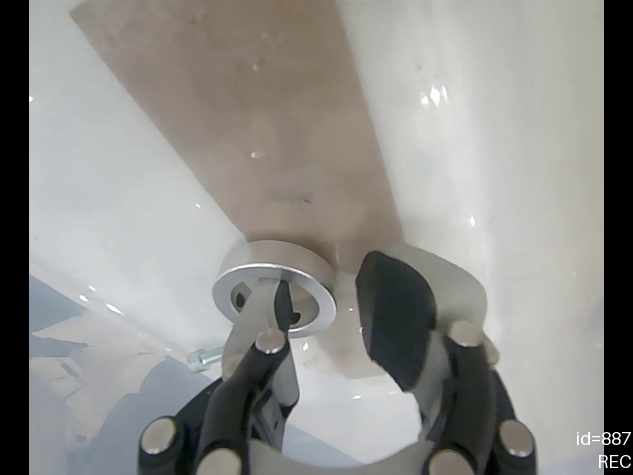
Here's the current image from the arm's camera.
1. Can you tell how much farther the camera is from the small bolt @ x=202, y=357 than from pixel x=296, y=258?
~5.4 cm
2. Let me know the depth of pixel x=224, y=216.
~10.3 cm
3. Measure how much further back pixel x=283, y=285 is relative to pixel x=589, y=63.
~4.2 cm
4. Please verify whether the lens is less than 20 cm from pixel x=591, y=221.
Yes
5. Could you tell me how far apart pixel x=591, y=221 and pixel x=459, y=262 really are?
~4.5 cm
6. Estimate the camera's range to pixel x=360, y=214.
~10.1 cm
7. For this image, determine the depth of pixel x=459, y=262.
~11.6 cm
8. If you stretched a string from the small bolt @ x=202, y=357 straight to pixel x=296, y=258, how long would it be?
~9.3 cm
